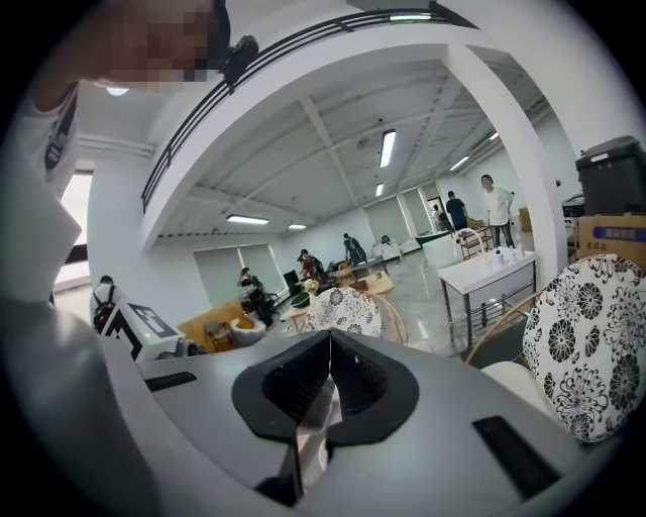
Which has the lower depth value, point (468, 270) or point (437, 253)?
point (468, 270)
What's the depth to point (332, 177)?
roughly 3.17 m
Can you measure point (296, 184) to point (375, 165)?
roughly 1.97 m
